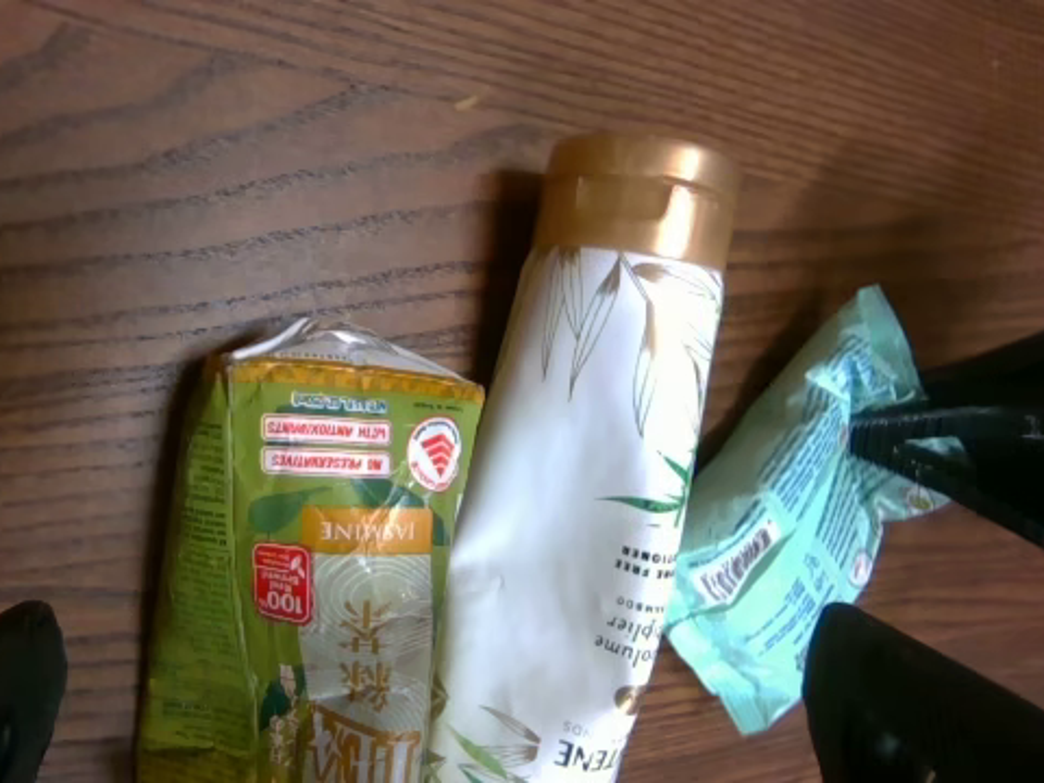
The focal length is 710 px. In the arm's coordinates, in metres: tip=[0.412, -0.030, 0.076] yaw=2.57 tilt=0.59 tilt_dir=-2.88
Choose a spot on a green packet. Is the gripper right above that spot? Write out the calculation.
Green packet: pixel (336, 420)
Spot straight below the gripper: (331, 570)
Error right in the image ≈ 0.002 m
Error up in the image ≈ 0.027 m
Image right, in the arm's axes = (cos(yaw), sin(yaw)) = (cos(2.57), sin(2.57)) = (-0.841, 0.541)
Image up, in the arm's axes = (-sin(yaw), cos(yaw)) = (-0.541, -0.841)
Move = error right * image right + error up * image up = 0.002 * (-0.841, 0.541) + 0.027 * (-0.541, -0.841) = (-0.016, -0.022) m
Goal = tip + move = (0.412, -0.030) + (-0.016, -0.022) = (0.396, -0.052) m
Length of the move = sqrt((-0.016)^2 + (-0.022)^2) = 0.027 m
Lined up (within 0.02 m)? 0.027 >= 0.02, so no
